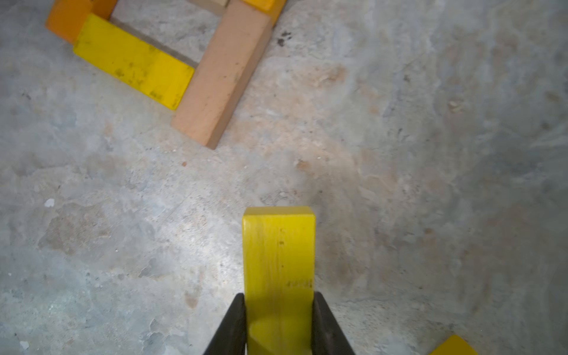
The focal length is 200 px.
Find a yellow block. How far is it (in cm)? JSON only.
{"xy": [279, 230], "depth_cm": 7.9}
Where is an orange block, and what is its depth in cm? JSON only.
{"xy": [64, 20], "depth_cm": 14.6}
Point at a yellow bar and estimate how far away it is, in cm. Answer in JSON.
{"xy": [452, 343], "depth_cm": 12.7}
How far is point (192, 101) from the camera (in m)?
0.135
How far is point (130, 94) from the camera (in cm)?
15.5
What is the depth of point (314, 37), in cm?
14.1
